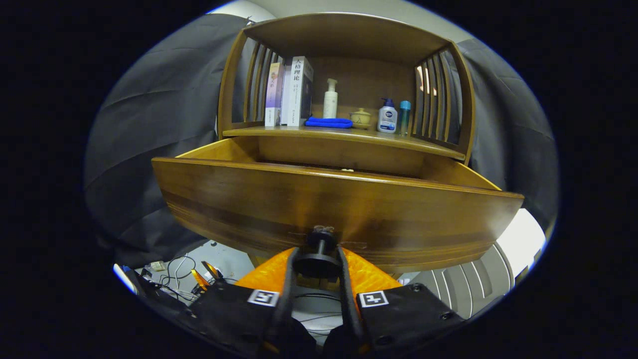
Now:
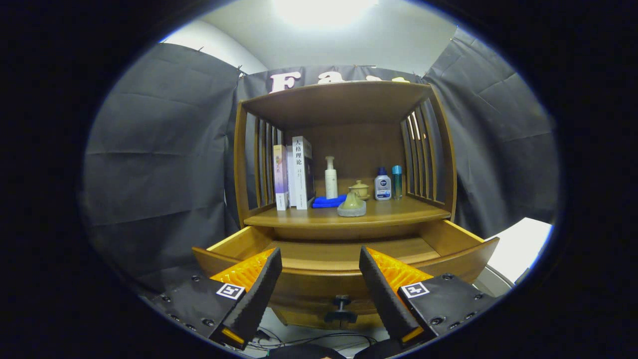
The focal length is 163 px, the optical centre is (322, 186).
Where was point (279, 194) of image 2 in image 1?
[269, 109]
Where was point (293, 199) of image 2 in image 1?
[285, 115]
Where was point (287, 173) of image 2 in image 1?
[282, 90]
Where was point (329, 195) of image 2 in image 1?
[326, 116]
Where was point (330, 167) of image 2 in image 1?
[331, 90]
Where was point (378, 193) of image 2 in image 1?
[381, 124]
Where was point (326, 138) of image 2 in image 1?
[332, 67]
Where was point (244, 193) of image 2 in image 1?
[229, 104]
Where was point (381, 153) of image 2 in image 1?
[390, 91]
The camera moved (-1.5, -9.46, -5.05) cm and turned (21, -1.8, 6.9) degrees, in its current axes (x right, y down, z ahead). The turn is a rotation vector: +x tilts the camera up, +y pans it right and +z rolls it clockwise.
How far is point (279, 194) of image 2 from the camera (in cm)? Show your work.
In image 1: (269, 109)
Lens distortion: too large to triangulate
Depth: about 50.6 cm
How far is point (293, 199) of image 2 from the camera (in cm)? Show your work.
In image 1: (285, 115)
Lens distortion: too large to triangulate
Depth: about 54.8 cm
